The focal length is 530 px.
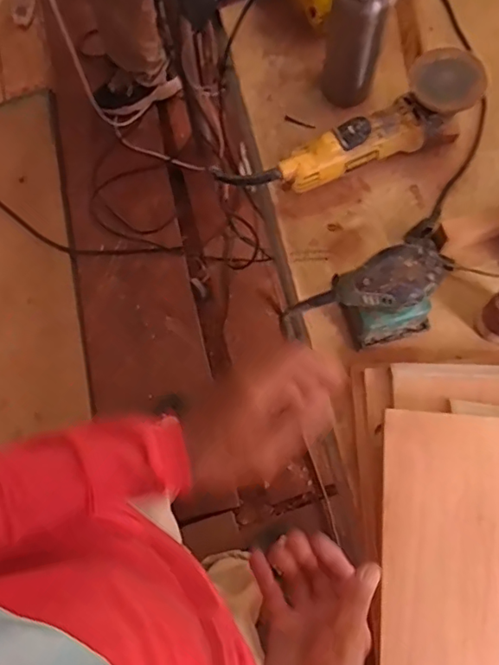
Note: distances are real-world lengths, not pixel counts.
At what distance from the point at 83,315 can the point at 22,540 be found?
4.166 feet

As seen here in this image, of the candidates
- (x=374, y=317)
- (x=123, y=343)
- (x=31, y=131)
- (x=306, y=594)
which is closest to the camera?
(x=306, y=594)

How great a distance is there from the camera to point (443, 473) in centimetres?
57.9

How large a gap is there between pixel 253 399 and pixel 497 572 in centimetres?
36.1

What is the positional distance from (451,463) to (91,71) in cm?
176.3

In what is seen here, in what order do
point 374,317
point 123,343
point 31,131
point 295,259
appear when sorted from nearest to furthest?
point 374,317 → point 295,259 → point 123,343 → point 31,131

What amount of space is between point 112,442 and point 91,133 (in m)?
1.581

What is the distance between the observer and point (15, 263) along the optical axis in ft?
5.425

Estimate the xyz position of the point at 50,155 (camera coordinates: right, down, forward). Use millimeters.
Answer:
(-650, -579, 1726)

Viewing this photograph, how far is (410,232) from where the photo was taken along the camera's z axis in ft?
2.455

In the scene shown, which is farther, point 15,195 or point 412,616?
point 15,195

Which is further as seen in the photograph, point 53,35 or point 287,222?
point 53,35

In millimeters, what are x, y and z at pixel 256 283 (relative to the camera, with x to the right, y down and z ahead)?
(20, -139, 1489)

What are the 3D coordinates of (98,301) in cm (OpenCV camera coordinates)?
(-45.5, -9.3, 158.5)

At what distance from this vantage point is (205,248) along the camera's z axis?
1614 mm

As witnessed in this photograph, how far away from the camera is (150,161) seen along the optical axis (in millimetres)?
1688

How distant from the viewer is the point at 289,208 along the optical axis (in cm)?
77.4

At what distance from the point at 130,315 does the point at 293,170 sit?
96.3 cm

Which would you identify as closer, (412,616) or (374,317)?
(412,616)

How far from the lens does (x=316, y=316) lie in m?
0.709

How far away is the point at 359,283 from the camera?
60.0 cm

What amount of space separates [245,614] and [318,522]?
779mm

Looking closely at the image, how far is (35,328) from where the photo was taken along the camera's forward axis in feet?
5.255
